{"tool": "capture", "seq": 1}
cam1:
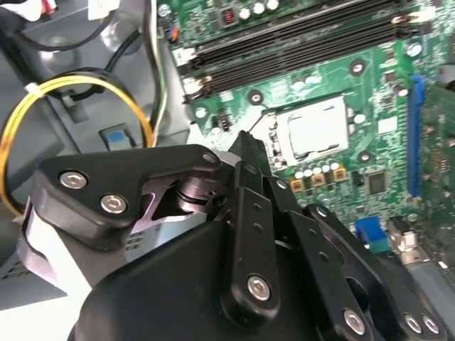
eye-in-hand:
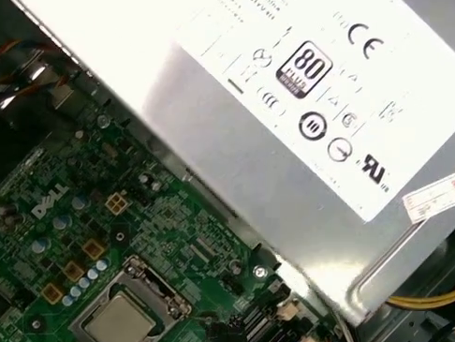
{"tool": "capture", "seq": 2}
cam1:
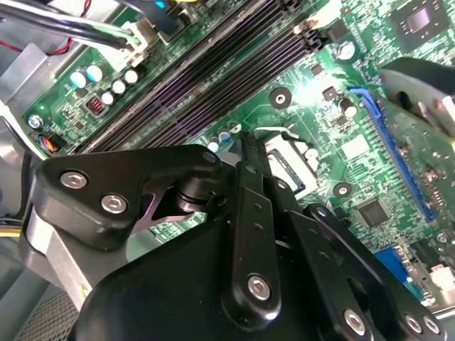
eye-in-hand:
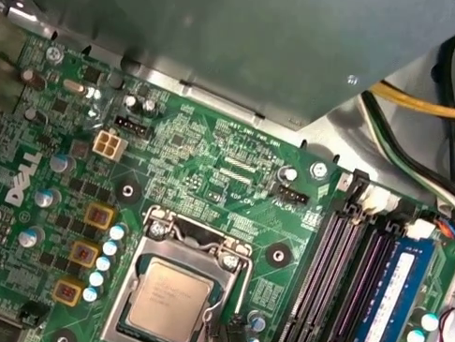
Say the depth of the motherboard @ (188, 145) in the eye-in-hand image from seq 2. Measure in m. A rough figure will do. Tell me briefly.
0.17 m or so.
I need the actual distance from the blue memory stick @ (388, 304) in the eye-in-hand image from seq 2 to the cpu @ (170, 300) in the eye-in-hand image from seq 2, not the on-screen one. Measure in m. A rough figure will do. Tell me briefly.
That's roughly 0.09 m.
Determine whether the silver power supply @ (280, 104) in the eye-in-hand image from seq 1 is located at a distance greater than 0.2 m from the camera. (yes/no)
no
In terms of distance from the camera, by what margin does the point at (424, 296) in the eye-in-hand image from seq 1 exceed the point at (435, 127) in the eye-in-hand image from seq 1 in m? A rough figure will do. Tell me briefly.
The point at (424, 296) in the eye-in-hand image from seq 1 sits 0.15 m further back.
